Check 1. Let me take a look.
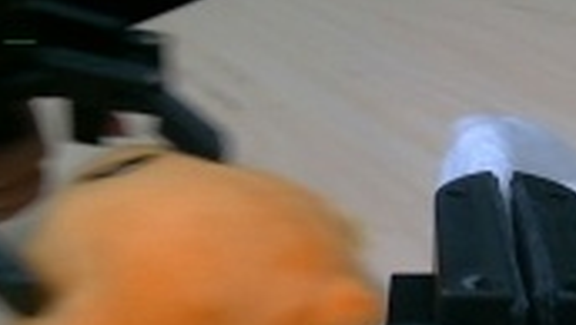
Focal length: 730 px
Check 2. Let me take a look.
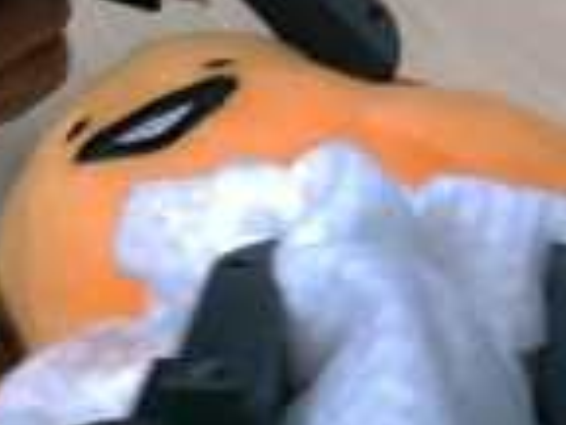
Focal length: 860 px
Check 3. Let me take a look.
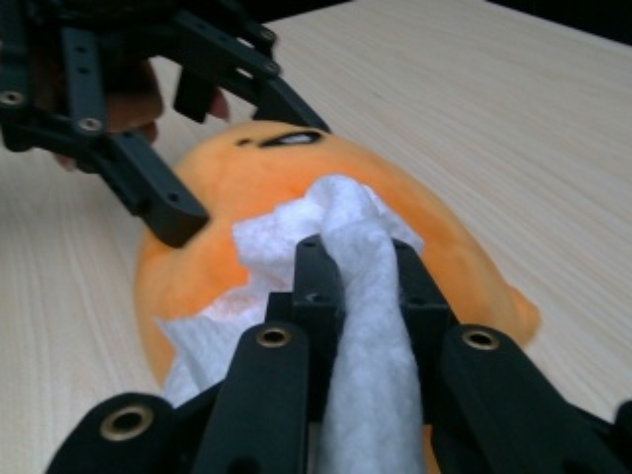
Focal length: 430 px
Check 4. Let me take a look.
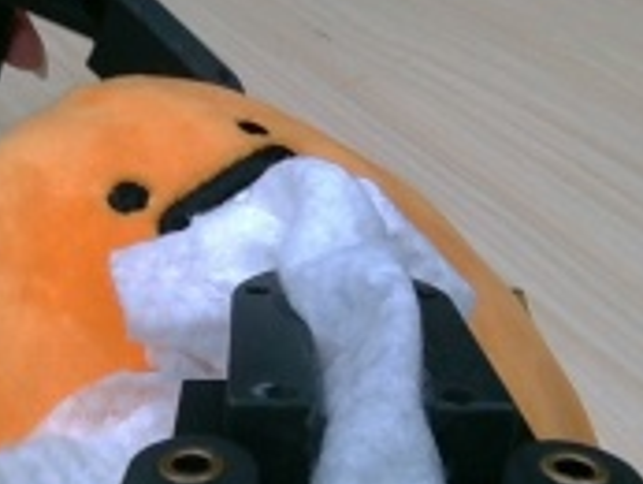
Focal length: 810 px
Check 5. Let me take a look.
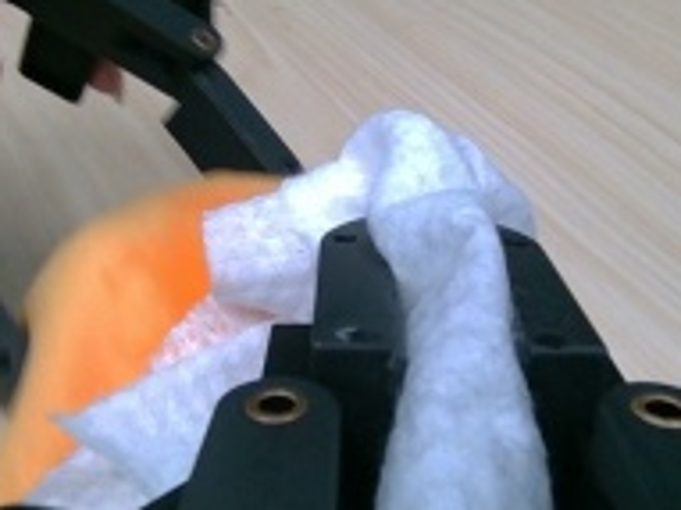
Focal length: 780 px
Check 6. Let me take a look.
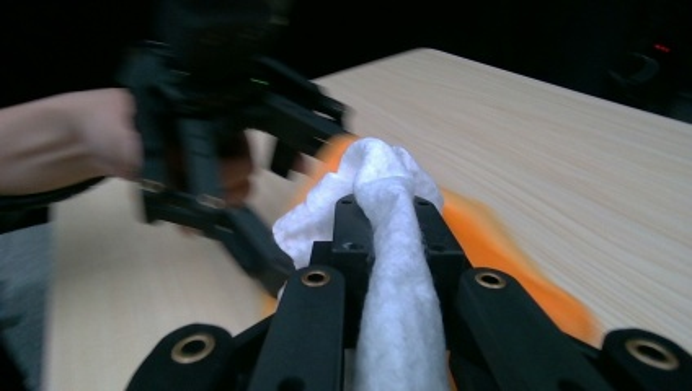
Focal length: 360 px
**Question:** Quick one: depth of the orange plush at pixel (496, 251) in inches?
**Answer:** 10.4in

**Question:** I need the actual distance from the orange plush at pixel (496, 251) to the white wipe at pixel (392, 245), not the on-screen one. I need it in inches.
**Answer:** 8.4in

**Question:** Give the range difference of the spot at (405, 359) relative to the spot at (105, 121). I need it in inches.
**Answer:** -5.7in

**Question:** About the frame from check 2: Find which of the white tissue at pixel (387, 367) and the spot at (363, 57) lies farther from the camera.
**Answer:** The spot at (363, 57)

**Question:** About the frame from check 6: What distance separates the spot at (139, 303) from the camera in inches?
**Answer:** 10.0in

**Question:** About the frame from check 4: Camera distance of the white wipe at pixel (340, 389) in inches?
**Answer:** 3.2in

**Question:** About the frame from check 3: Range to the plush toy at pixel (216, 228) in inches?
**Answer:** 4.7in

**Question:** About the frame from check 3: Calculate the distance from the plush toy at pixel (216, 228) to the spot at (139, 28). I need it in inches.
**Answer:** 4.3in

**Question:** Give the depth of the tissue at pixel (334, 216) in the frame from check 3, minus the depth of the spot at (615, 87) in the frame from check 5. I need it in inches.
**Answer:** -9.8in

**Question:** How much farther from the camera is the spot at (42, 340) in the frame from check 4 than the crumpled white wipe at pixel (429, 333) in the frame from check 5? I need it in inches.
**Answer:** 1.0in

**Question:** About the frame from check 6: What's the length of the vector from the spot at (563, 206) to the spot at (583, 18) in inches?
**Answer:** 57.0in

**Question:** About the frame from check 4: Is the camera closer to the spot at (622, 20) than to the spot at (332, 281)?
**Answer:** Nope

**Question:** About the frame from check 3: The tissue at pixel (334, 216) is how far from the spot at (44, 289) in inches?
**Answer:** 8.1in

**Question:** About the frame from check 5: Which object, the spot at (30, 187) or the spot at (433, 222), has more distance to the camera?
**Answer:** The spot at (30, 187)

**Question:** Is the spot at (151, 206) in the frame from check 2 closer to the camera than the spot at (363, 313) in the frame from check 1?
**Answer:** Yep

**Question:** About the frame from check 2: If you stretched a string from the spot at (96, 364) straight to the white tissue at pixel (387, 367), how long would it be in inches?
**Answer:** 1.3in

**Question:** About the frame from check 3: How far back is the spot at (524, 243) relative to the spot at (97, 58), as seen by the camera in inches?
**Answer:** 3.4in

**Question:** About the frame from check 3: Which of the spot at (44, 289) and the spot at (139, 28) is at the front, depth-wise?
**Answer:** The spot at (139, 28)

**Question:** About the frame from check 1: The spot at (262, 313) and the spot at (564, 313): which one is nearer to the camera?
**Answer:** The spot at (564, 313)

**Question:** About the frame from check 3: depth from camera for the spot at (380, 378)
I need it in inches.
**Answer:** 2.6in

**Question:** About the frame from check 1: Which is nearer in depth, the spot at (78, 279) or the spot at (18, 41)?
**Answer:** The spot at (78, 279)

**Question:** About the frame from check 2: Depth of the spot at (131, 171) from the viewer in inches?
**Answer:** 4.9in

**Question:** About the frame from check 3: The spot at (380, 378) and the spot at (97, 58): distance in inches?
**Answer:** 6.2in

